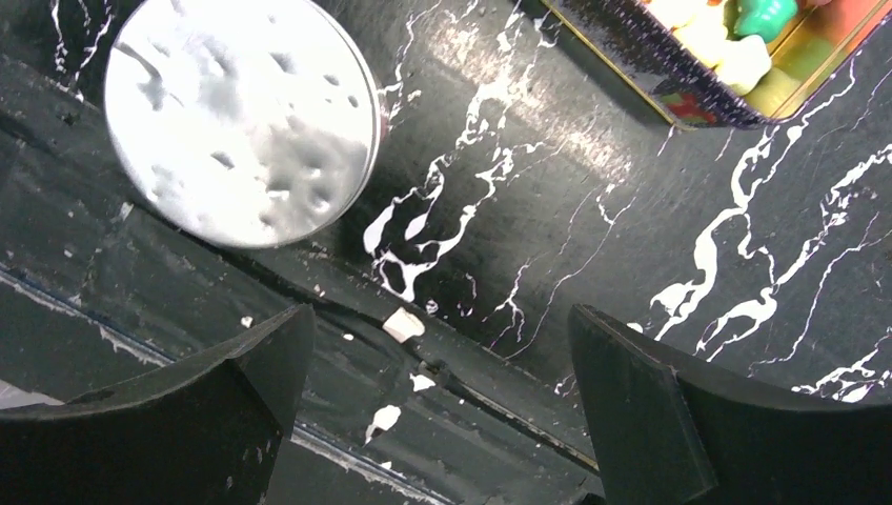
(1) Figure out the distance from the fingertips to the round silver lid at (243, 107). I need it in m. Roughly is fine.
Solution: 0.09
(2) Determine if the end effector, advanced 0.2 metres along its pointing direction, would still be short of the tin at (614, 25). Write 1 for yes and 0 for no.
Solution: 0
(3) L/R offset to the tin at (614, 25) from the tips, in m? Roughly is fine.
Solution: 0.07 to the right
